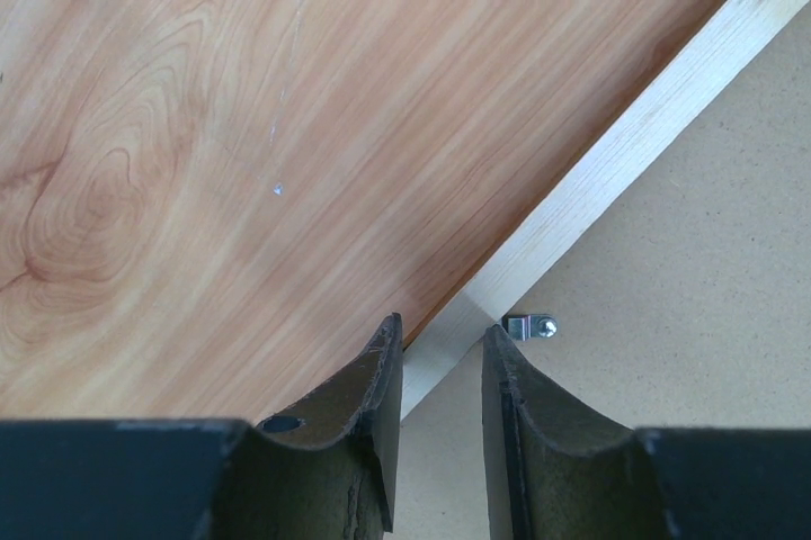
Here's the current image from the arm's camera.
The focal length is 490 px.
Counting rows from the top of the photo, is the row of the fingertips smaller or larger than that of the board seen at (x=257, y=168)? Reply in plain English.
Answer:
The row number is larger for the fingertips.
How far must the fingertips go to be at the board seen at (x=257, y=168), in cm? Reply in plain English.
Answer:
The gap from the gripper tips to the board seen at (x=257, y=168) is around 8.2 cm.
